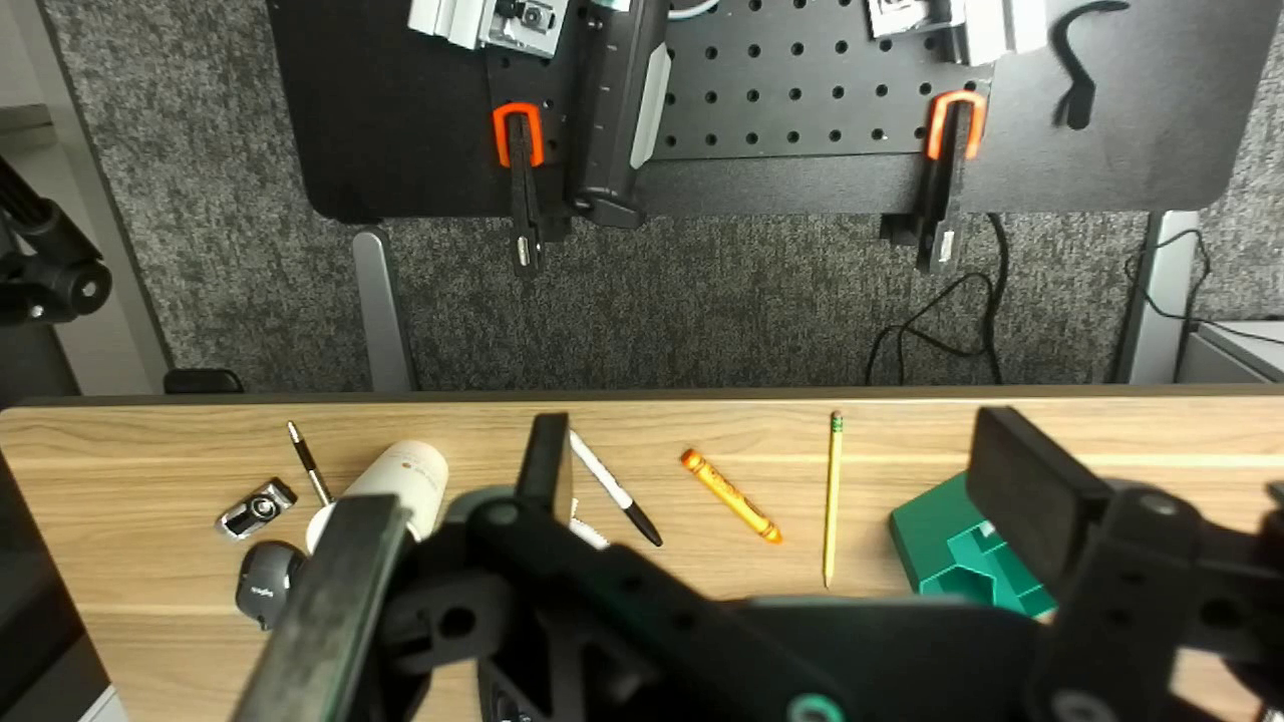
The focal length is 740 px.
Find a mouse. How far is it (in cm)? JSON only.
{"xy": [269, 582], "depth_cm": 65.8}
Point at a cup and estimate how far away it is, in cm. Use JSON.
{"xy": [413, 475], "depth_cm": 58.0}
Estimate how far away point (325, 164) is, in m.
0.506
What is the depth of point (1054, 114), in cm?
46.8
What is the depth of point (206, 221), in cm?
134.7
